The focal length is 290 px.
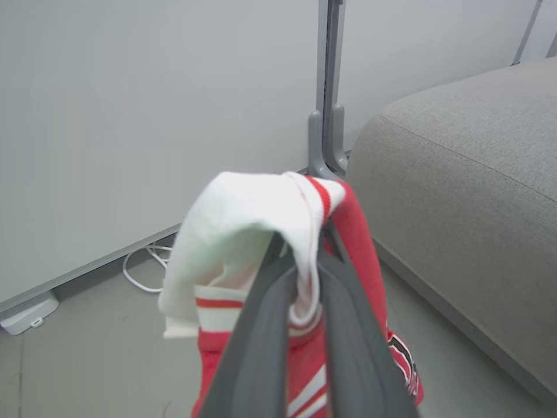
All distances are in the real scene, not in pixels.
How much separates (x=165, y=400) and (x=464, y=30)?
1258 millimetres

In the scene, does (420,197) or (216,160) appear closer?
(420,197)

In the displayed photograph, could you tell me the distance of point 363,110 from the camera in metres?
0.808

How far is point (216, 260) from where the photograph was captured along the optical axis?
0.293ft

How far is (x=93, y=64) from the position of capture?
1.439ft

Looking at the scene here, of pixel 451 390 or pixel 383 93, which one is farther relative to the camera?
pixel 383 93

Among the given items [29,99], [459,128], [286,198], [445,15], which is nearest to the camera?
[286,198]

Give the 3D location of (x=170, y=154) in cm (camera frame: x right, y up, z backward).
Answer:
(-20.9, 10.7, -57.8)

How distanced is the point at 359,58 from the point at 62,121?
0.635 m

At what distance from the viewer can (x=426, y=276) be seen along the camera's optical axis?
1.471ft

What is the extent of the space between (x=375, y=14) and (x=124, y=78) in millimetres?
571

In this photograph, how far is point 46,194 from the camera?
1.652 ft

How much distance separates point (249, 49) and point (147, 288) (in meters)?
0.537

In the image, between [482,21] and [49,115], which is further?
[482,21]

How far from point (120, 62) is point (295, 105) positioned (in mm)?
357

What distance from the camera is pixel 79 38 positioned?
413 mm

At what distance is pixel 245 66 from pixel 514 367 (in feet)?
2.210

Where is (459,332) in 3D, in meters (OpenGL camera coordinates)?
(0.339, -0.235, -0.497)

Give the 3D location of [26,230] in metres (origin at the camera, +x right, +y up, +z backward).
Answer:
(-0.425, -0.037, -0.517)

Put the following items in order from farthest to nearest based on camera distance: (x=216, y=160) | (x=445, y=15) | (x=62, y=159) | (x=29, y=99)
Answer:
(x=445, y=15) → (x=216, y=160) → (x=62, y=159) → (x=29, y=99)

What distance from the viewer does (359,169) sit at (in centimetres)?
51.5

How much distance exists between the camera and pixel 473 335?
1.356 ft

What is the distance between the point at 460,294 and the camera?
0.395 m
